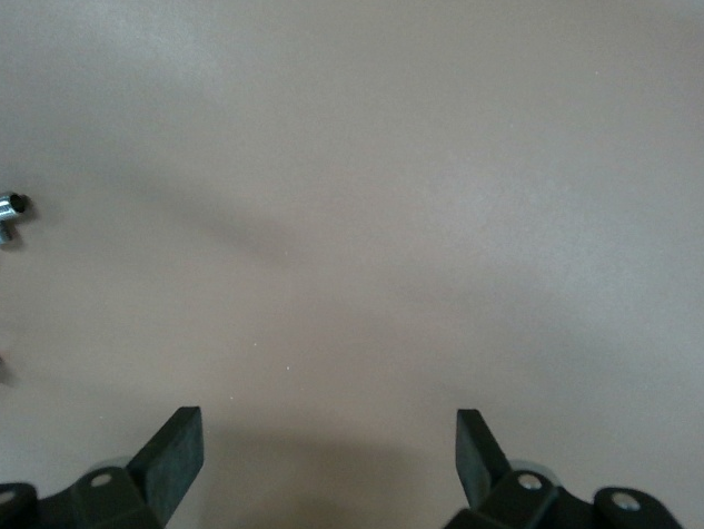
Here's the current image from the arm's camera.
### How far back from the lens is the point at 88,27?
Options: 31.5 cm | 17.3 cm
31.5 cm

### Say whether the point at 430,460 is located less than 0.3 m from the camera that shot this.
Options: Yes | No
No

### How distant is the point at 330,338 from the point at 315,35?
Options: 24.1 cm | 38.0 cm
24.1 cm

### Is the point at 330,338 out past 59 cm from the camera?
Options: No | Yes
No

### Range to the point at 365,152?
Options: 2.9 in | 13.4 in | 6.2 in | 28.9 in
13.4 in

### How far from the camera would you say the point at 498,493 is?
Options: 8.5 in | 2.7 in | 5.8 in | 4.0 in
4.0 in

